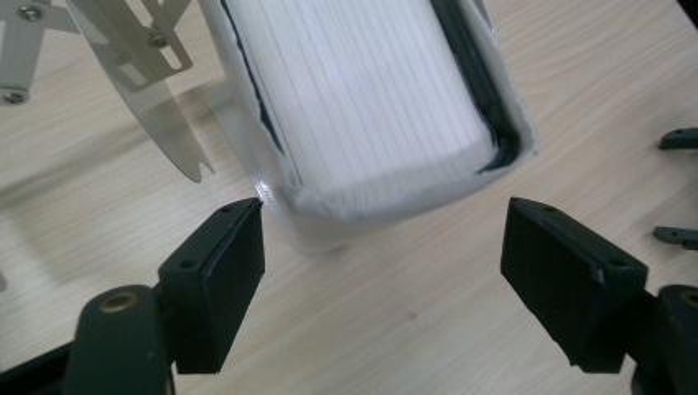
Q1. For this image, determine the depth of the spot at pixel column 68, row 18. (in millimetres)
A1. Around 161 mm.

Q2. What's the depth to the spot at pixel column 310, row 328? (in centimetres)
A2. About 24.5 cm from the camera.

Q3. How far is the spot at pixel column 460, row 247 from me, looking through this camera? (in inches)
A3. About 10.7 in from the camera.

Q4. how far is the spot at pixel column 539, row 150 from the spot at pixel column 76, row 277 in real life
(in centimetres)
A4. Straight line: 35.6 cm.

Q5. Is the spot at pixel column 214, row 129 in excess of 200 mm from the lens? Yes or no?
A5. Yes.

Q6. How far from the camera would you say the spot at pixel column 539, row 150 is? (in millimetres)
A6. The camera is 301 mm from the spot at pixel column 539, row 150.

